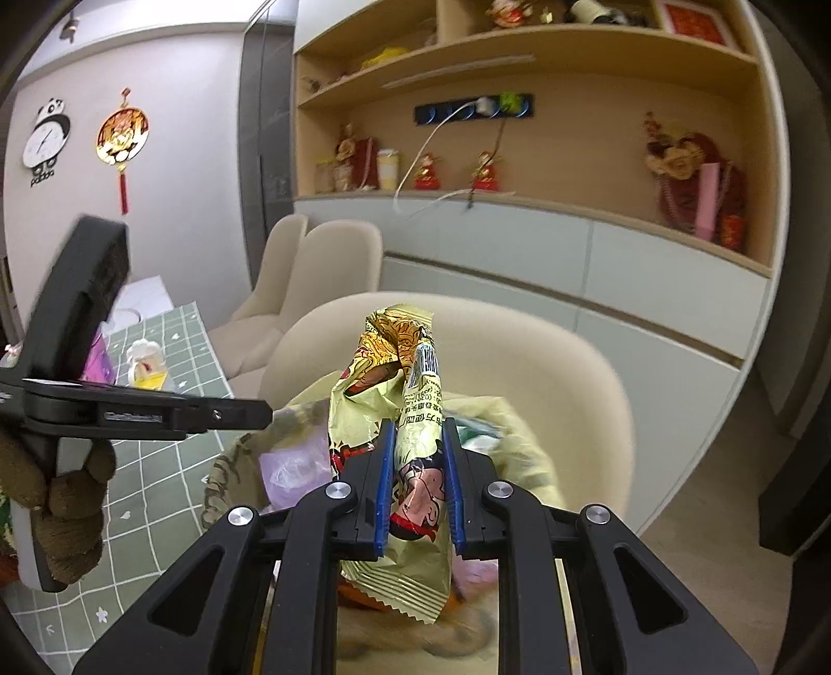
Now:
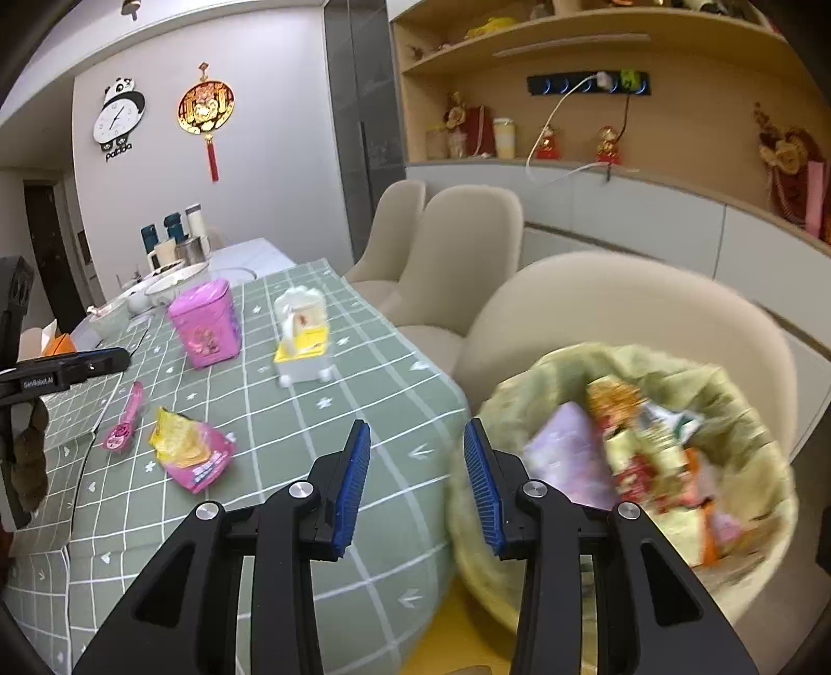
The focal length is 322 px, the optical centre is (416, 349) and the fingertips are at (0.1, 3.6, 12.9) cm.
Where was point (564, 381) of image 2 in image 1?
[313, 418]
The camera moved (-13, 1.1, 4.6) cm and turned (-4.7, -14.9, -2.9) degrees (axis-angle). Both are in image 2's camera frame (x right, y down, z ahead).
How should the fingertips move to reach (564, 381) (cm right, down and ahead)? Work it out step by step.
In image 1: (313, 418)
Lens distortion: too large to triangulate
Depth by eye ≈ 22.6 cm
Right of the camera ≈ 11.3 cm
Down from the camera ≈ 2.4 cm
Offset = (right, down, depth) - fingertips = (11.3, 2.4, 22.6) - (0.1, 3.6, 12.9) = (11.2, -1.2, 9.7) cm
Between the fingers? no
